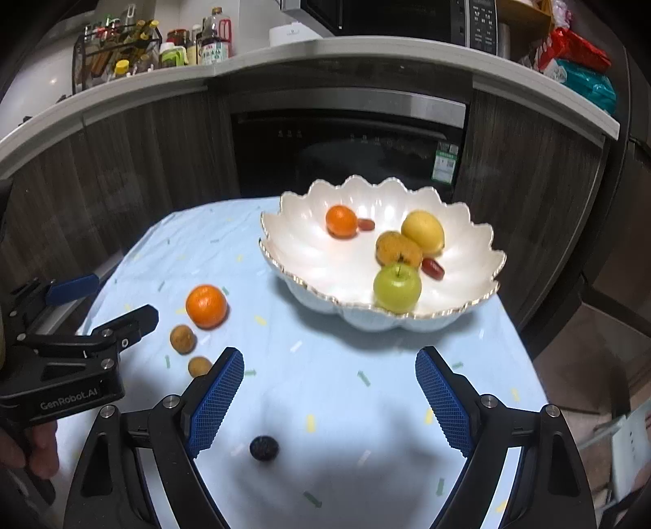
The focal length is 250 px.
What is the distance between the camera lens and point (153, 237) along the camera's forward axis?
1.186ft

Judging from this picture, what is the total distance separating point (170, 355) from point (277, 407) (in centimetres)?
12.5

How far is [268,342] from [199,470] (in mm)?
138

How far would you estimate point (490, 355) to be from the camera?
20.5cm

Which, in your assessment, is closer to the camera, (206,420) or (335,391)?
(206,420)

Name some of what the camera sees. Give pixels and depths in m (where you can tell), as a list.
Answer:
- dark round fruit (264, 448): 0.146 m
- green apple (396, 287): 0.224 m
- white scalloped bowl (293, 265)

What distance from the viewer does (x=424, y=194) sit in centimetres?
35.2

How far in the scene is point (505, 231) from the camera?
44.1cm

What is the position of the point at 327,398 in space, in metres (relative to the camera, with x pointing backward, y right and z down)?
(-0.189, -0.001, 0.097)

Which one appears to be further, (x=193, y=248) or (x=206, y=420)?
(x=193, y=248)

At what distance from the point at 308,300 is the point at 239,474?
15.6 cm

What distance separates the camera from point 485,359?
0.20m

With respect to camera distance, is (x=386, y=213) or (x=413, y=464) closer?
(x=413, y=464)

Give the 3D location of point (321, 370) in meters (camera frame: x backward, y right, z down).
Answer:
(-0.210, -0.007, 0.079)

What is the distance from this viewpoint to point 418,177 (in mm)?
470

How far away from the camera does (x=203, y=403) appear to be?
71mm

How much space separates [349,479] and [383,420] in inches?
2.20

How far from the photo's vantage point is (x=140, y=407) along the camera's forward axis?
0.529 feet
